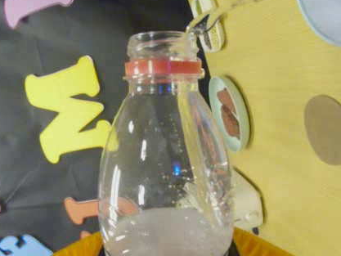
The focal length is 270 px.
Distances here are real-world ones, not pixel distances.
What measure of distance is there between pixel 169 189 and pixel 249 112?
1.523 ft

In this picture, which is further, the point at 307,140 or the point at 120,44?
the point at 120,44

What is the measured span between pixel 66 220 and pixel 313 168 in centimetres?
92.2

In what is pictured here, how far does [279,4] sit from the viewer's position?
12.06 inches

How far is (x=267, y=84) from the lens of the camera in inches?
16.54

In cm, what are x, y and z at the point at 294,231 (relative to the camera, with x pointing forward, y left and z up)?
(43.7, -23.5, -22.6)

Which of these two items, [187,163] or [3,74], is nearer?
[187,163]

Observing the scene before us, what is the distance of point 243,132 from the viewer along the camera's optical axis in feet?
1.713

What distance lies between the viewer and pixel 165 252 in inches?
3.81

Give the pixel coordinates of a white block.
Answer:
(246, 202)

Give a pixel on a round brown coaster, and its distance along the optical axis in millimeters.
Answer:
(328, 129), 290 millimeters

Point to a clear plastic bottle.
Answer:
(166,177)

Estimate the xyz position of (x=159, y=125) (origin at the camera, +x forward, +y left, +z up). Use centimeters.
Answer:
(9.8, 0.4, 0.1)

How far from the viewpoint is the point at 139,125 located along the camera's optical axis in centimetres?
9.9

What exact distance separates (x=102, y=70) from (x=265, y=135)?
572 mm

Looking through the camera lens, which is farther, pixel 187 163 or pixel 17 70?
pixel 17 70

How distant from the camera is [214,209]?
3.98 inches

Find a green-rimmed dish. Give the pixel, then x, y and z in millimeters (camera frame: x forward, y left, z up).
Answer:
(230,114), at (563, -128, 34)

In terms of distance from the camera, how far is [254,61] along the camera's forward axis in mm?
441

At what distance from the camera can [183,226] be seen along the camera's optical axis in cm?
9.8

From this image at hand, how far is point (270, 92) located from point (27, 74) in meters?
0.811
